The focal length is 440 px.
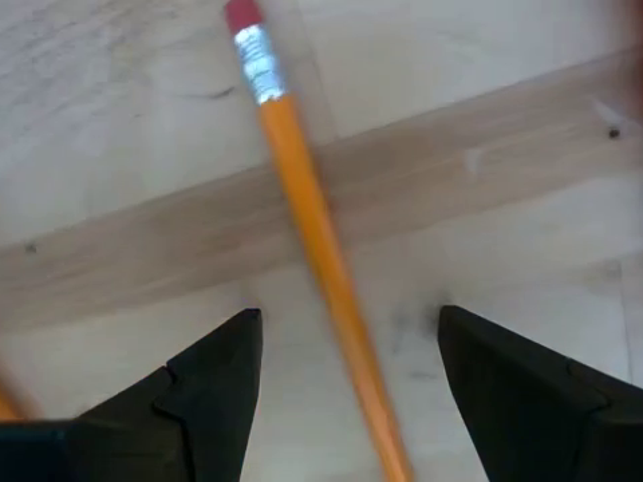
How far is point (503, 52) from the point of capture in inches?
3.45

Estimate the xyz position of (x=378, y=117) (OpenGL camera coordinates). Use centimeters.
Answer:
(1.2, 2.6, -9.2)

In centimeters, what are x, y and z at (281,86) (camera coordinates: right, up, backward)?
(-0.8, 3.2, -8.9)

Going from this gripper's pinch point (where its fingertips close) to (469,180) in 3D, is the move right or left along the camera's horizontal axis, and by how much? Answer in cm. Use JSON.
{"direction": "right", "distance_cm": 2.6}

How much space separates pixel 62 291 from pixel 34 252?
0.46 inches

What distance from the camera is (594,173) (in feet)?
0.313

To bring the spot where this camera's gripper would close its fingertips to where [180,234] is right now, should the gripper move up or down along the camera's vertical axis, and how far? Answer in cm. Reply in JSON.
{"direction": "up", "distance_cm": 2.2}

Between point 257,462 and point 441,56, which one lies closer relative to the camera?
point 441,56

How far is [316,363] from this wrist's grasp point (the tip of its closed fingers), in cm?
1.5

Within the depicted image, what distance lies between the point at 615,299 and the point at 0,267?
151 mm

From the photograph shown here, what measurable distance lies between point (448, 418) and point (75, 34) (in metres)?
0.129

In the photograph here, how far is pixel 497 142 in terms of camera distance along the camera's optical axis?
0.306 feet

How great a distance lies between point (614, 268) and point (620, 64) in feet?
0.147

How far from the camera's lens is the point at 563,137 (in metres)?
0.093

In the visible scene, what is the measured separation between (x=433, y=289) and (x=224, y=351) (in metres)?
0.053

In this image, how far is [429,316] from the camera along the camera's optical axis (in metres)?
0.108

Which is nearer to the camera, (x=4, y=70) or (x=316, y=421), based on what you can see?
(x=4, y=70)

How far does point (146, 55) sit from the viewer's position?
8.8cm

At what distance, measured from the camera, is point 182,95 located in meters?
0.091

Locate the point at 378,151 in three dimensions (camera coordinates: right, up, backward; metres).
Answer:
(0.012, 0.019, -0.095)

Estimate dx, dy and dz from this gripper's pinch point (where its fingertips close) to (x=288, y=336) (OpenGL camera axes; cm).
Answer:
(-1.5, -0.4, -0.1)

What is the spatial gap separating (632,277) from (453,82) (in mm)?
64

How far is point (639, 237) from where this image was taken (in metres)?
0.100

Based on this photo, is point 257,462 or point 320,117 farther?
point 257,462

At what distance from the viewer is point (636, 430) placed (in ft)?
0.167
